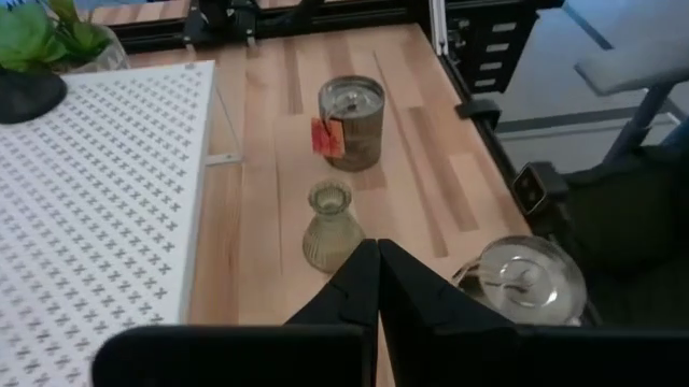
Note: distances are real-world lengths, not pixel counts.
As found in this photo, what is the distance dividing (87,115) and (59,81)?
0.060 m

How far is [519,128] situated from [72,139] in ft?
5.786

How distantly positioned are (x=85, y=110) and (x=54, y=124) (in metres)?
0.029

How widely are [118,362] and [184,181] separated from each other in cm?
26.2

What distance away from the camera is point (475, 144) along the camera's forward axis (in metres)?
0.495

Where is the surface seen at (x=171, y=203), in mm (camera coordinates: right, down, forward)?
(-132, 4, 261)

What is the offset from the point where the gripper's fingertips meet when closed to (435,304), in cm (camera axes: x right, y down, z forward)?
(0.6, 0.1, -4.4)

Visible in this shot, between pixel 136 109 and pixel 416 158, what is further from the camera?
pixel 416 158

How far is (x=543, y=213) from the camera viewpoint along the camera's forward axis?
37.2cm

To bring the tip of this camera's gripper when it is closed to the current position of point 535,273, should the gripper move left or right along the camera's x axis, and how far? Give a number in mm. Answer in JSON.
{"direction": "right", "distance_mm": 137}

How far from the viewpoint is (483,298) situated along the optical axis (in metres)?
0.268

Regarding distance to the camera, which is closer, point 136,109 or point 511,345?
point 511,345

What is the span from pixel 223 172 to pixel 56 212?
0.699 feet

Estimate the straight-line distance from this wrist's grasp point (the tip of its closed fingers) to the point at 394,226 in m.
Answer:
0.302

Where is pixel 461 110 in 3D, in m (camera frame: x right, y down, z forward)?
(0.177, -0.137, 0.540)

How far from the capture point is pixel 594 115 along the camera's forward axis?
5.639 ft

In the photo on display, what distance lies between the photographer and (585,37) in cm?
223.7

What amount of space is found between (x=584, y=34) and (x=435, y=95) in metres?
2.369

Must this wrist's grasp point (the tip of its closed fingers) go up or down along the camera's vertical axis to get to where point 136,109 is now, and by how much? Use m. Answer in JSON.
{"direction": "up", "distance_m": 0.104}

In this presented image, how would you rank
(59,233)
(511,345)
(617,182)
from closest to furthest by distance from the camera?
1. (511,345)
2. (59,233)
3. (617,182)

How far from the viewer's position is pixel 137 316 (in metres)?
0.213

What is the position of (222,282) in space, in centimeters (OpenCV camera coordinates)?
(-13.2, 8.8, 36.7)

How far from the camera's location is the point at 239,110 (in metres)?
0.550

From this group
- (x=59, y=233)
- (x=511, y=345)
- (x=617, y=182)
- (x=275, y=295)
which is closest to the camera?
(x=511, y=345)

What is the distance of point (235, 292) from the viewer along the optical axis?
0.360 m

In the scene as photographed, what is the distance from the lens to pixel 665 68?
61.1 centimetres
